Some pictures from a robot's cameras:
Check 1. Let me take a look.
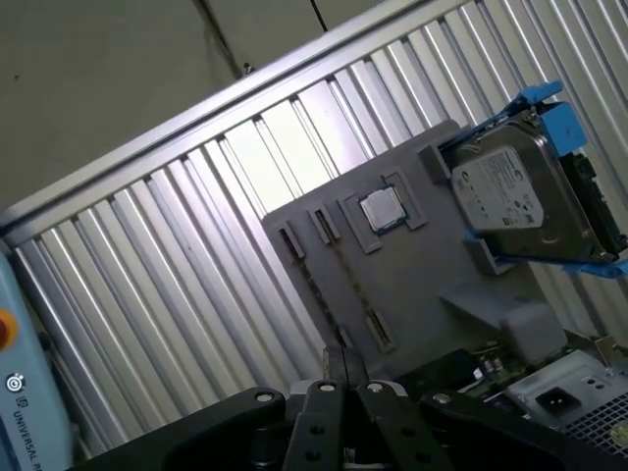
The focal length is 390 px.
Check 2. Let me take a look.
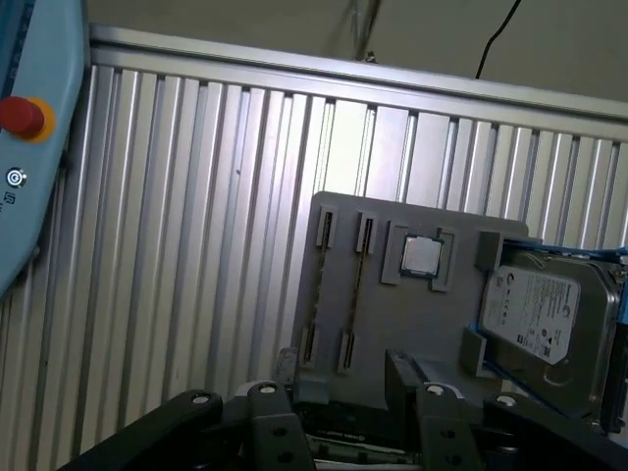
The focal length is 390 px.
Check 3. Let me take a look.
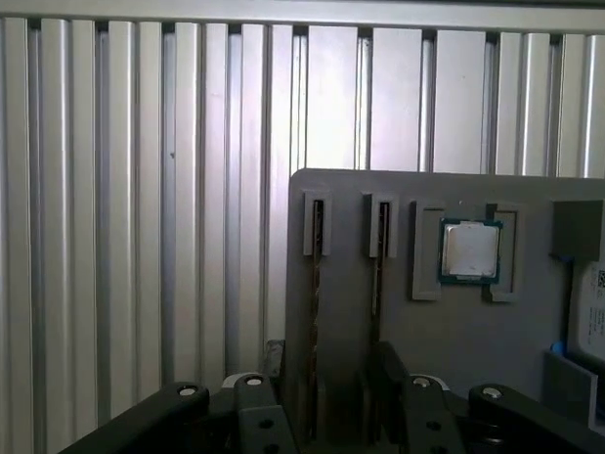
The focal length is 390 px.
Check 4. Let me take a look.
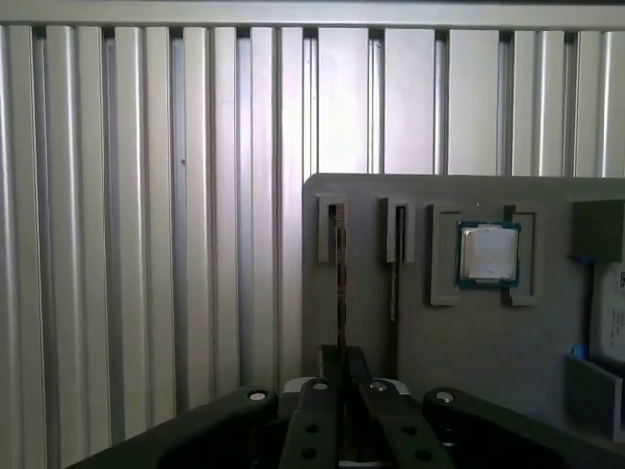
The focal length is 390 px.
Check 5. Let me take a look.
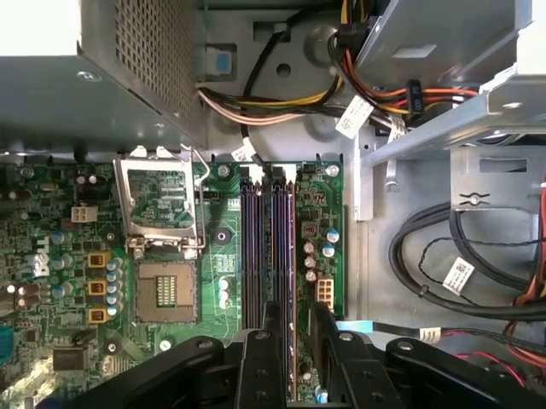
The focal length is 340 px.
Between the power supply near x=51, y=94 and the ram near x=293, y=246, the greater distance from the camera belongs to the ram.
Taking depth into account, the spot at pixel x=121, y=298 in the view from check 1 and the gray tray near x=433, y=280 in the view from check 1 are 297 millimetres apart.
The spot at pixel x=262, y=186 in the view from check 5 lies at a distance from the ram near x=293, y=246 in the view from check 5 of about 43 millimetres.
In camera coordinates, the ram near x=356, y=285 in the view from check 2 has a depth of 358 millimetres.
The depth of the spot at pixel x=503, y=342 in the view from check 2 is 315 millimetres.
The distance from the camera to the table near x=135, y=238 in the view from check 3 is 236 millimetres.
